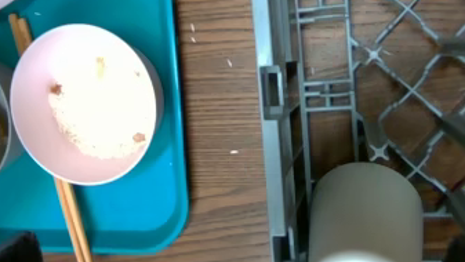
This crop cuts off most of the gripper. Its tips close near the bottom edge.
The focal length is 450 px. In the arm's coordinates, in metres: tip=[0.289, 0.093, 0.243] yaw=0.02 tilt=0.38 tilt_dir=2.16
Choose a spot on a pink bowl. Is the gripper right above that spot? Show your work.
Pink bowl: at (73, 44)
Going straight down, the gripper lands at: (310, 105)
Gap right in the image ≈ -0.182 m
Gap up in the image ≈ 0.043 m
Image right, in the arm's axes = (cos(yaw), sin(yaw)) = (cos(0.02), sin(0.02)) = (1.000, 0.020)
Image up, in the arm's axes = (-sin(yaw), cos(yaw)) = (-0.020, 1.000)
Move = gap right × image right + gap up × image up = -0.182 × (1.000, 0.020) + 0.043 × (-0.020, 1.000) = (-0.183, 0.039) m
New position = tip + move = (0.289, 0.093) + (-0.183, 0.039) = (0.106, 0.132) m
Length of the move = √((-0.183)² + 0.039²) = 0.187 m
Lined up (within 0.02 m)? 0.187 ≥ 0.02, so no
